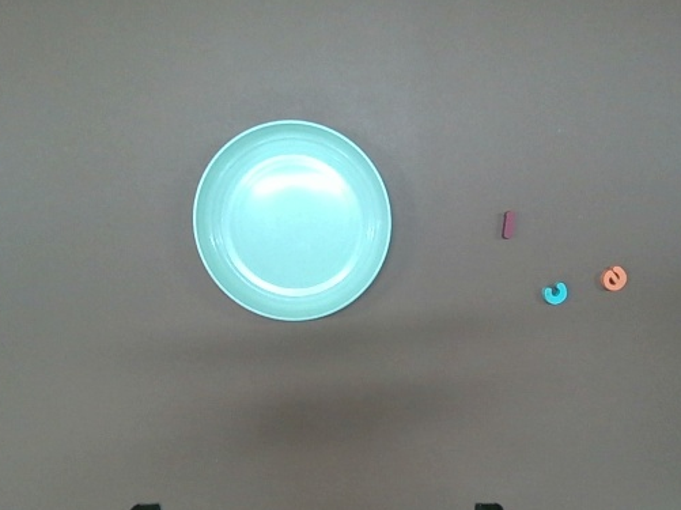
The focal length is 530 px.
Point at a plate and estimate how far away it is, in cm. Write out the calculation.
Position in the image: (290, 208)
Edges: (292, 120), (292, 320)
Apparent size = 320 − 120 = 200 px
Actual size ≈ 19.8 cm
Distance = focal length × actual size / apparent size = 530 × 19.8 / 200 = 52.5 cm
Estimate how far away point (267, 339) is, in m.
0.572
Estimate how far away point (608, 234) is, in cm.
56.5
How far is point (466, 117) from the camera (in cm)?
53.8
